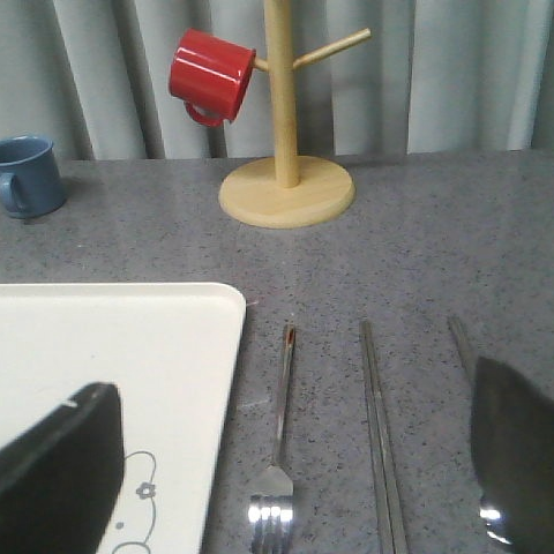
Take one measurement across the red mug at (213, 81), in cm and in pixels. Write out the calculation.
True span ~ 7.0 cm
Edges: (171, 67), (244, 92)
Span in pixels = sqrt((244 - 171)**2 + (92 - 67)**2) = 77 px
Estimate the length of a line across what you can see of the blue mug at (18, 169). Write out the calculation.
True span ~ 9.3 cm
Edges: (11, 138), (31, 217)
Span in pixels = sqrt((31 - 11)**2 + (217 - 138)**2) = 81 px
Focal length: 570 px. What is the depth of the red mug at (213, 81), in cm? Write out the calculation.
Distance from the camera = focal length * true span / span in pixels = 570 * 7.0 / 77 = 51.8 cm
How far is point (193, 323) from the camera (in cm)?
45.7
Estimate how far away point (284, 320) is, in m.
0.457
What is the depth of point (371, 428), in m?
0.365
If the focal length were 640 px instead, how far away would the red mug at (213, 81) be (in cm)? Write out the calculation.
Distance from the camera = focal length * true span / span in pixels = 640 * 7.0 / 77 = 58.2 cm
